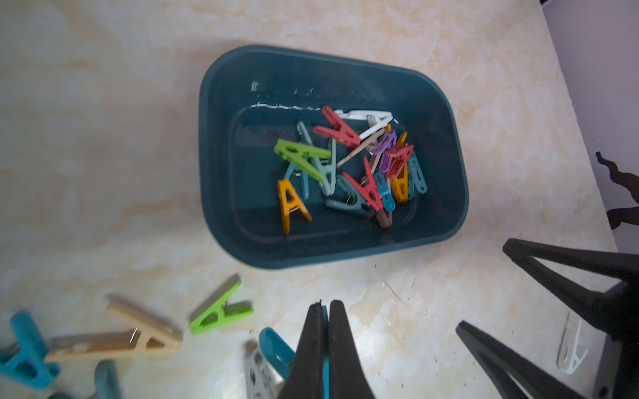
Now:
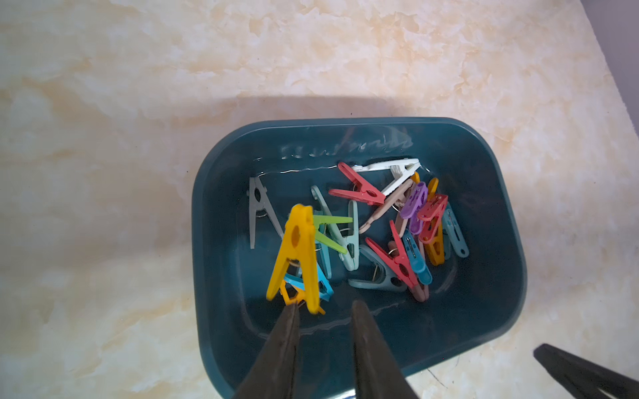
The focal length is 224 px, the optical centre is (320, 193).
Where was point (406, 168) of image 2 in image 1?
[381, 119]
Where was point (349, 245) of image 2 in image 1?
[328, 173]
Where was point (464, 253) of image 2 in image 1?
[423, 189]
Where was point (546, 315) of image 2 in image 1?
[490, 257]
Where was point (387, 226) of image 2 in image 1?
[361, 165]
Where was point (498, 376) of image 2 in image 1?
[447, 299]
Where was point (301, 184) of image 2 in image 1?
[288, 119]
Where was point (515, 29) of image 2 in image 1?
[483, 21]
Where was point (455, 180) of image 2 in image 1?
[421, 133]
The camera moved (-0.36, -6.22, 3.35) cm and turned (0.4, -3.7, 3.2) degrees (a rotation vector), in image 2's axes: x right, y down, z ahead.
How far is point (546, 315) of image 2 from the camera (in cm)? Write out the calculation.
Match in image 1: (490, 257)
Lens distortion: small, but non-square pixels can throw off triangulation
Estimated depth: about 26.2 cm
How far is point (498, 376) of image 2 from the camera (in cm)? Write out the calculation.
Match in image 1: (447, 299)
Lens distortion: small, but non-square pixels can throw off triangulation
Estimated depth: about 23.0 cm
